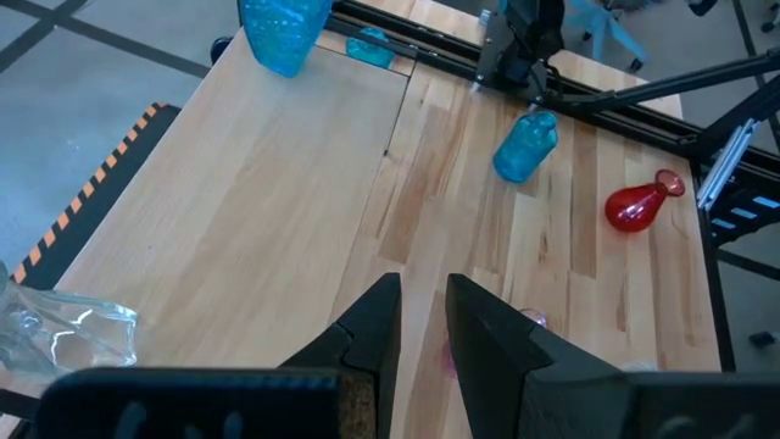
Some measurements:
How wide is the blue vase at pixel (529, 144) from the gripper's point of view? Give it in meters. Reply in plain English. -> A grasp on the blue vase at pixel (529, 144) requires a jaw opening of about 0.059 meters.
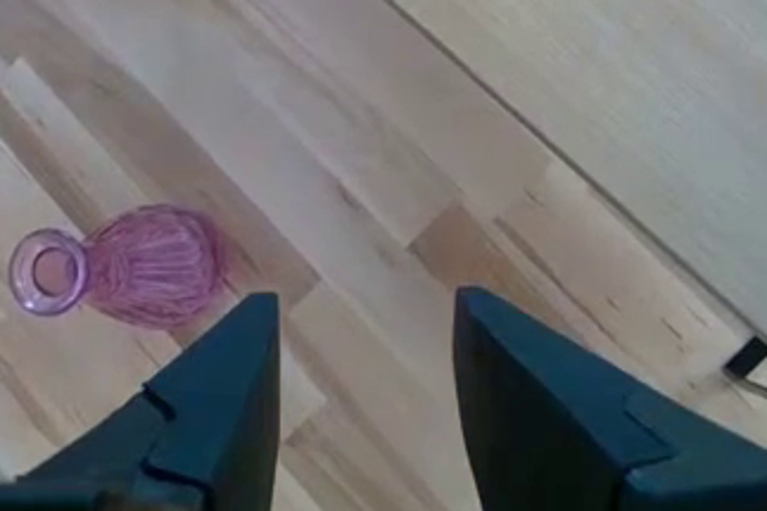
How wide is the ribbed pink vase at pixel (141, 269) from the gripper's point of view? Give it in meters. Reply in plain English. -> A grasp on the ribbed pink vase at pixel (141, 269) requires a jaw opening of about 0.046 meters.
